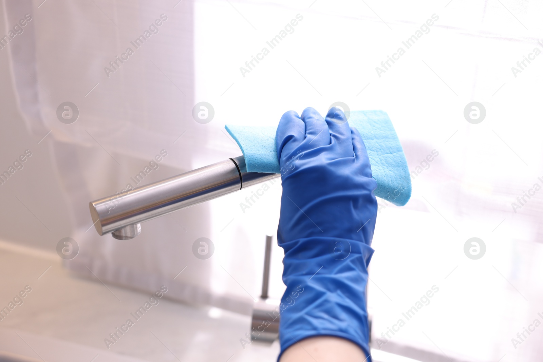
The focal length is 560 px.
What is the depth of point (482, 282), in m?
0.682
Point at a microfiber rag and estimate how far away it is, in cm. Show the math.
Position in the image: (373, 141)
Edges: (226, 130), (406, 161)
Apparent size = sqrt((406 - 226)^2 + (161 - 130)^2) = 183 px
Real size ≈ 17.5 cm
Distance from the camera = focal length * real size / apparent size = 560 * 17.5 / 183 = 53.6 cm
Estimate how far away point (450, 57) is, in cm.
60.6
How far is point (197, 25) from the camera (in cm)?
68.6
